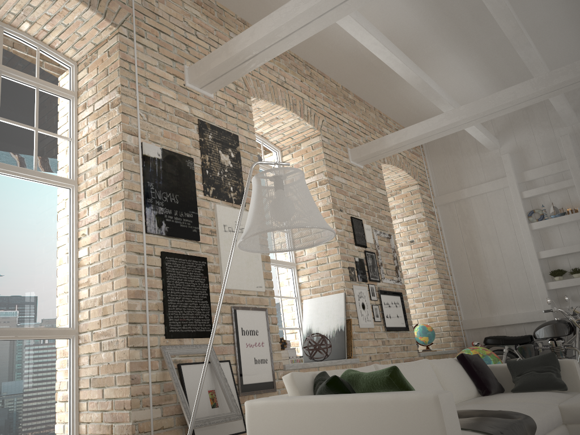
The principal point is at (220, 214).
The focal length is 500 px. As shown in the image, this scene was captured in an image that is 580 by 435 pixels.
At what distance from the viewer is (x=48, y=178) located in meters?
4.21

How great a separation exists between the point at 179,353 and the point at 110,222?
3.76 ft

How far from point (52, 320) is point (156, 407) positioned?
1074mm

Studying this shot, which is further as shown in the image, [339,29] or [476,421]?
[339,29]

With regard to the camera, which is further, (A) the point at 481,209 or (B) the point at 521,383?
(A) the point at 481,209

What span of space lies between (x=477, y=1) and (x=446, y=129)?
153cm

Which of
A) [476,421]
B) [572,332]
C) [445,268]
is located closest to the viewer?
[476,421]

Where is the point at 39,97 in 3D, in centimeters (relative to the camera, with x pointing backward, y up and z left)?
(-441, 102, 158)

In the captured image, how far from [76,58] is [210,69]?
1.26 metres

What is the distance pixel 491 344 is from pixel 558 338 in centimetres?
89

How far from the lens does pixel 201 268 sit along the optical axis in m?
4.28

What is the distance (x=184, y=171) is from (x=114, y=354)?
1.67 m

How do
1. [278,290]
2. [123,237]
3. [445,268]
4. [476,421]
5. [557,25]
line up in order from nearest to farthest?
[476,421]
[123,237]
[278,290]
[557,25]
[445,268]

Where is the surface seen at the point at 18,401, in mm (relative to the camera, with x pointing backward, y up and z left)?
(-3592, -1330, 1433)

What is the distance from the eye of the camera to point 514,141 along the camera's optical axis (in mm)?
8624

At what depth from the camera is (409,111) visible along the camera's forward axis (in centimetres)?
860

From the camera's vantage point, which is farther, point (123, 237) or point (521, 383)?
point (521, 383)

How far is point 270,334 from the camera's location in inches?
188

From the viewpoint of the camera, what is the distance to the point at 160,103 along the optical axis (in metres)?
4.50

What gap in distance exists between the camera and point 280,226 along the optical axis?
211 centimetres

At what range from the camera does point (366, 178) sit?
7.33 m

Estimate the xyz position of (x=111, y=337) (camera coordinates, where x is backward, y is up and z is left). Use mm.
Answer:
(-3731, -909, 806)

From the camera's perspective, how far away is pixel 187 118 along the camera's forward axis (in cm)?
472
